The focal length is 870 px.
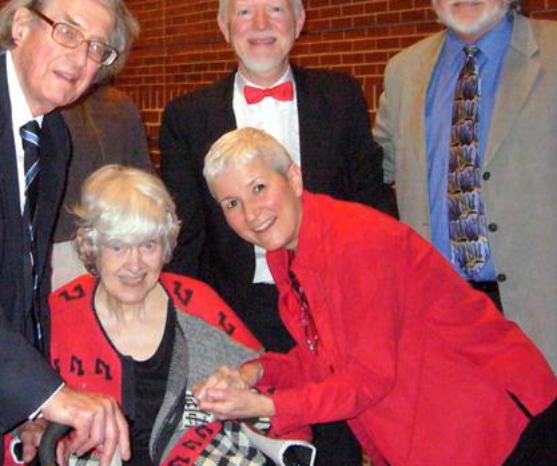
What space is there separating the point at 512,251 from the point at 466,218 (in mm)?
166

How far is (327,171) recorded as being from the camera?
8.35 feet

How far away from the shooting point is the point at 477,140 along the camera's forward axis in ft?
8.18

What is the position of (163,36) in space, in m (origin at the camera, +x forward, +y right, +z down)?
(6.15, -0.81, -1.39)

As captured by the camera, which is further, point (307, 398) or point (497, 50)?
point (497, 50)

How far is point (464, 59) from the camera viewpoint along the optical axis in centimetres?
261

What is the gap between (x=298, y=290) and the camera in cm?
219

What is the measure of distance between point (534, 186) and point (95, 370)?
1.27m

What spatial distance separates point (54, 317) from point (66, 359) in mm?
123

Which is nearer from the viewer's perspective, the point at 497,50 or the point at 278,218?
the point at 278,218

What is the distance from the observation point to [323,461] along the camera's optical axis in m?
2.51

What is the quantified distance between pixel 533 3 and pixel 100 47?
265 centimetres

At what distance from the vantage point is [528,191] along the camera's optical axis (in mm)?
2404

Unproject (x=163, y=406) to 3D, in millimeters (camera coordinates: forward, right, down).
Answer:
(2136, -281, 425)

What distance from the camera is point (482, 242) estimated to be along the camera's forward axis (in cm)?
248

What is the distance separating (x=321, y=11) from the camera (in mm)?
4920

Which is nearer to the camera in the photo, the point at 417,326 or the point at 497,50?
the point at 417,326

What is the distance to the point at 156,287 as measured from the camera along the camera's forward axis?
2304mm

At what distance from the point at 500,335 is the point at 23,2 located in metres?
1.29

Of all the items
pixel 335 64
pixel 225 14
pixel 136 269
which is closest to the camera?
pixel 136 269

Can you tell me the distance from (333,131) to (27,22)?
3.55 ft

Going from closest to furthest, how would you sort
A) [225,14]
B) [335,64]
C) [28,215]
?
[28,215] < [225,14] < [335,64]

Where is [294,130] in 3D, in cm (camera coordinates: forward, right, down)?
(259, 5, -31)
